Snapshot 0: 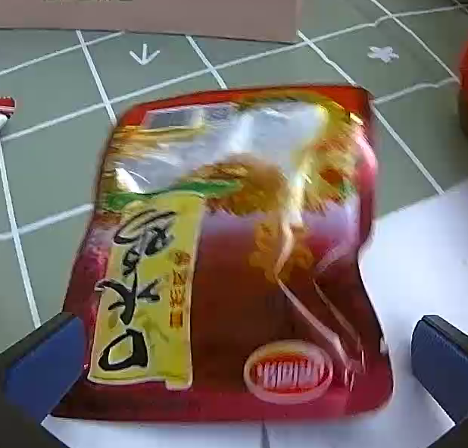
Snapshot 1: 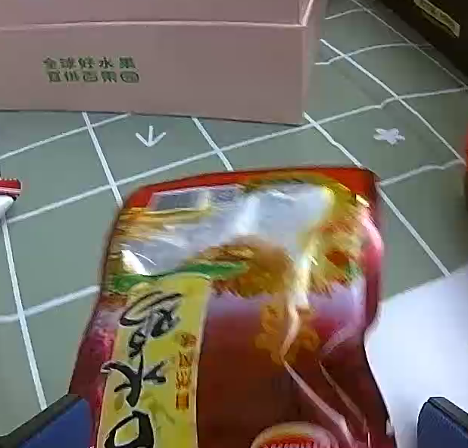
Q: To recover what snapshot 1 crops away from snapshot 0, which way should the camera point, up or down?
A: Down.
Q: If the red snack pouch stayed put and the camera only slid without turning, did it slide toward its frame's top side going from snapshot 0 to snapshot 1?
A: Yes.
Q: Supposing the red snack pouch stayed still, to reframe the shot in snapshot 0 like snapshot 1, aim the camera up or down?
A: Up.
